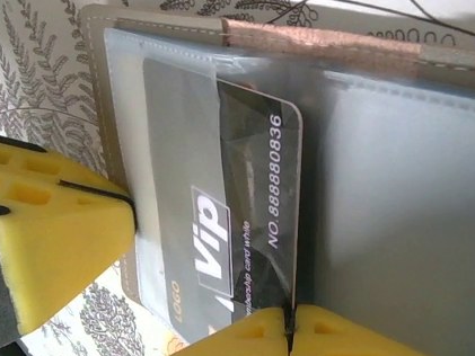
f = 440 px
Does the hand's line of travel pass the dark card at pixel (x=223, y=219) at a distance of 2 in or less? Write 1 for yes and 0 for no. 1
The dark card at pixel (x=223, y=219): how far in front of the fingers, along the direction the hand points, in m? 0.016 m
